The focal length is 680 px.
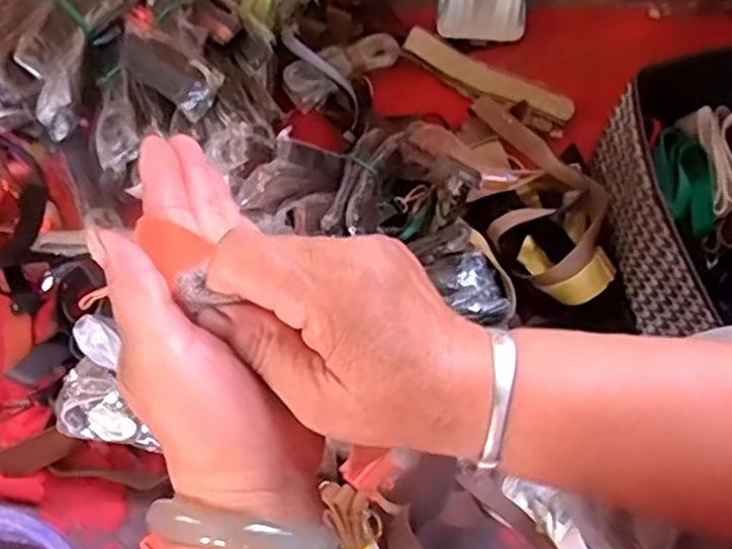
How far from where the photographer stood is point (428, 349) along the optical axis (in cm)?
24.5

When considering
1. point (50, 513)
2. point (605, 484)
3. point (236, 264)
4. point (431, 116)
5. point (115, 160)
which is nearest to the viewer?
point (236, 264)

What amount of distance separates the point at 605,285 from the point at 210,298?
702mm

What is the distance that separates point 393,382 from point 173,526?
0.10 metres

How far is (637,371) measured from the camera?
10.73 inches

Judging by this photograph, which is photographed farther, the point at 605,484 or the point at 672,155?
the point at 672,155

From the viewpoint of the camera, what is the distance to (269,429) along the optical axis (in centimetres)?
25.2

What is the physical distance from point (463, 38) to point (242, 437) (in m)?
0.91

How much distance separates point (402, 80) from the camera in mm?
1024

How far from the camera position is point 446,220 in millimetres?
827

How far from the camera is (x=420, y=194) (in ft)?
2.79

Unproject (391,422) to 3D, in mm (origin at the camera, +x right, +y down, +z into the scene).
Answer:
(9, 54, 242)

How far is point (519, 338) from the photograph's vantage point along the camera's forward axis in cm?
28.0

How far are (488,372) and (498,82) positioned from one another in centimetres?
82.5

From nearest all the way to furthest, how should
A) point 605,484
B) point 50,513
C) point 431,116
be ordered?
point 605,484, point 50,513, point 431,116

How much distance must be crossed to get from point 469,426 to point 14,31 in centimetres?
83.0

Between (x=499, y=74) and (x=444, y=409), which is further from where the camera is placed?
(x=499, y=74)

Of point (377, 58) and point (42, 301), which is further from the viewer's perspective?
point (377, 58)

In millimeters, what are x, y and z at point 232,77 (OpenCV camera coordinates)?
(-172, -248, 914)

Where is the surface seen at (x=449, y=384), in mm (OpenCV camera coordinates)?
(30, 41, 246)

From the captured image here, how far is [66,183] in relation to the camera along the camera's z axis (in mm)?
917

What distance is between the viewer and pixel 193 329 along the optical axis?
0.25 meters

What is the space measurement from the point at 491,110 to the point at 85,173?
54.3 centimetres
